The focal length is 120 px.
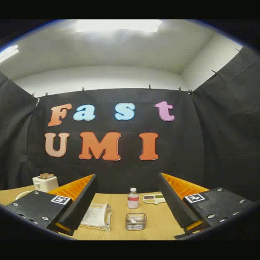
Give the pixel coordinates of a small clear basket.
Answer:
[135,221]

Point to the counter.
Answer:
(158,223)

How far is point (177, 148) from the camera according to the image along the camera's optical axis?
0.99 metres

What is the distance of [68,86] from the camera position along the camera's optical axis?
1.60 m

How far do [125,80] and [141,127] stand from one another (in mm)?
1224

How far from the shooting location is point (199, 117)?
3.554 ft

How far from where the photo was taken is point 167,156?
96.1cm

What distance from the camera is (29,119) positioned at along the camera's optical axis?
37.85 inches

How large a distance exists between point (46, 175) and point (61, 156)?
0.31 meters

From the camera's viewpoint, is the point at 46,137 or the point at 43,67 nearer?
the point at 46,137

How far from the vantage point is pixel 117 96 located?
1175mm

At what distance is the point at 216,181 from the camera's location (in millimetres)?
711

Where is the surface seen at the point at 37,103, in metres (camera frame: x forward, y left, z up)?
(1.120, 1.150, 0.402)

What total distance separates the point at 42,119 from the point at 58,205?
1.36 m

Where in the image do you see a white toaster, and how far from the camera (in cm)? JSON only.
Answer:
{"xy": [45, 183], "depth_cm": 52.8}

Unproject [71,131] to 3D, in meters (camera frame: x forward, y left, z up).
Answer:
(1.005, 0.540, -0.005)

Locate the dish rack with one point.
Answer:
(98,216)

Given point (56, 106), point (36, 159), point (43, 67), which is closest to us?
point (36, 159)

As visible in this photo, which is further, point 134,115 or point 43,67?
point 43,67

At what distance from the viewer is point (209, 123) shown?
3.079ft

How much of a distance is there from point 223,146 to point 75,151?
4.143ft

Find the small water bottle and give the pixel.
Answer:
[133, 198]
